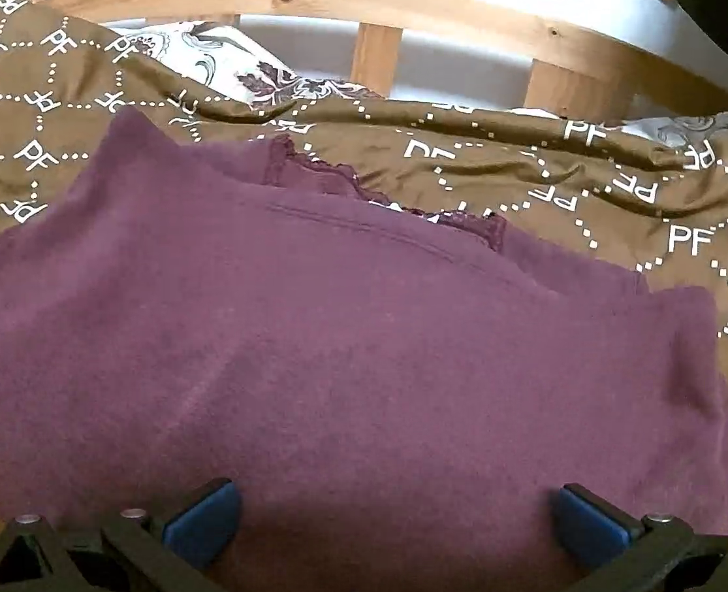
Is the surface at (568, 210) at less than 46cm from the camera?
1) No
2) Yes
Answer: 2
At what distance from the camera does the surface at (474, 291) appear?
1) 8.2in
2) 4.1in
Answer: 1
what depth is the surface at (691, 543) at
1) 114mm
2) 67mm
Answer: 2
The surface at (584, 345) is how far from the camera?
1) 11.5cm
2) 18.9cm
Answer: 2
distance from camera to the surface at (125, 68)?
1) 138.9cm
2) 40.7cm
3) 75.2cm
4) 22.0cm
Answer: 2
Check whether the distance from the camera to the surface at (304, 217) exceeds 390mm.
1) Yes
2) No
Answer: 2
